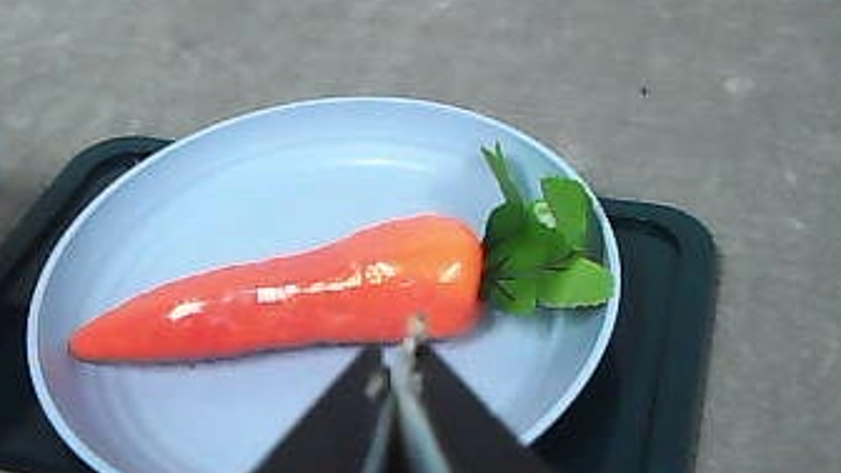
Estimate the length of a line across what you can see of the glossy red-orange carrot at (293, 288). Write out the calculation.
True size ≈ 11.9 cm
Opposite edges: (122, 304), (481, 271)
Apparent size = sqrt((481 - 122)^2 + (304 - 271)^2) = 361 px
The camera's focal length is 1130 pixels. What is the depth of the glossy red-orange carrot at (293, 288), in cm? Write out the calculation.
Depth = focal length * true size / apparent size = 1130 * 11.9 / 361 = 37.2 cm
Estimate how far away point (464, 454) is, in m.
0.10
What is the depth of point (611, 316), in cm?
35.3
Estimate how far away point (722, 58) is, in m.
0.51
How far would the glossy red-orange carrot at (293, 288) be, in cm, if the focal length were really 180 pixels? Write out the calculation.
Depth = focal length * true size / apparent size = 180 * 11.9 / 361 = 5.9 cm
